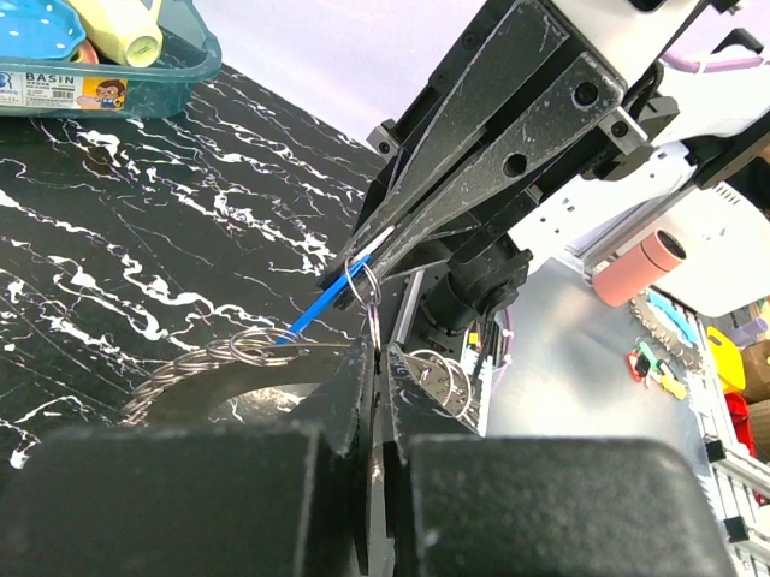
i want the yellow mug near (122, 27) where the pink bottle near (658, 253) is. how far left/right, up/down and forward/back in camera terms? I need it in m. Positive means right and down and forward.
(0.72, 0.25, 0.17)
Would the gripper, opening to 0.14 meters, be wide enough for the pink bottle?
Yep
